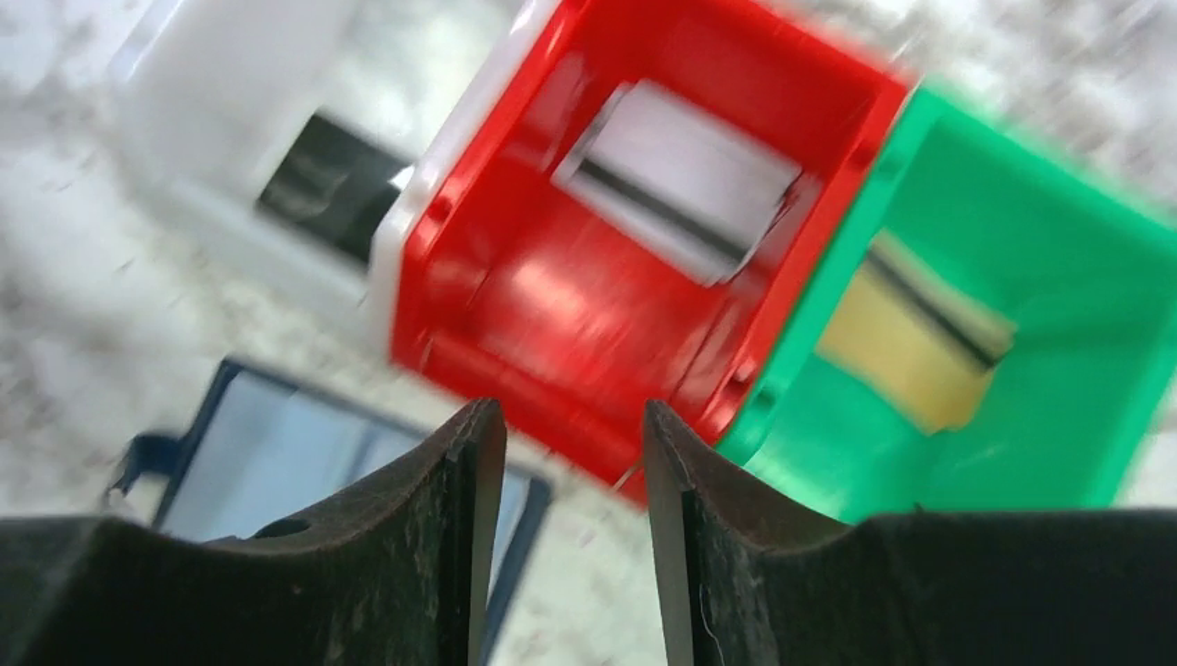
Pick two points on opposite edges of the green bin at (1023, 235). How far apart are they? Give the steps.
Actual span ~ 12.0 cm
Edges: (817, 269), (1137, 446)
Span in pixels = sqrt((1137 - 817)**2 + (446 - 269)**2) = 366 px
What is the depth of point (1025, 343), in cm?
26.5
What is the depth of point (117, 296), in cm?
27.4
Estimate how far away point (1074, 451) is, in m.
0.211
